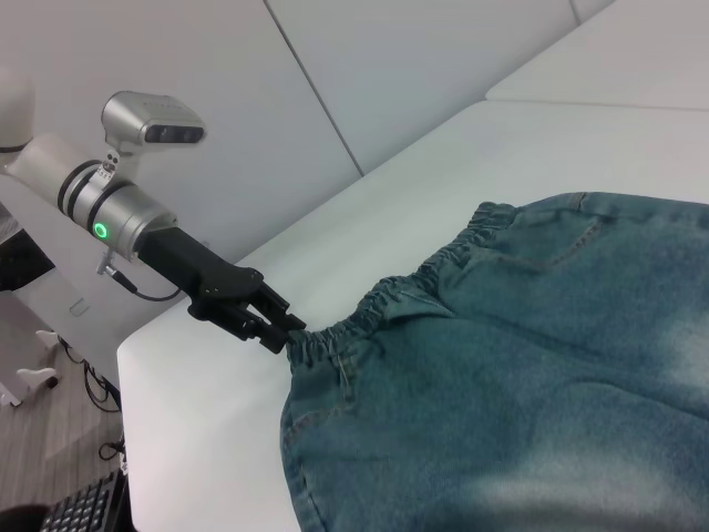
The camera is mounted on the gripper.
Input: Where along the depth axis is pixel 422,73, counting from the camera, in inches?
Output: Roughly 36 inches.
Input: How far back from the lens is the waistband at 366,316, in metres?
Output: Roughly 0.57 metres.
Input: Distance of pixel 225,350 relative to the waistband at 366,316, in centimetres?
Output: Roughly 20 centimetres.
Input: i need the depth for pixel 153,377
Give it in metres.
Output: Roughly 0.73 metres.
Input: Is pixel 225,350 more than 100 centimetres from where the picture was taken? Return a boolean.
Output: False
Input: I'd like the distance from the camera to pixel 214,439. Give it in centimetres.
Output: Roughly 56 centimetres.
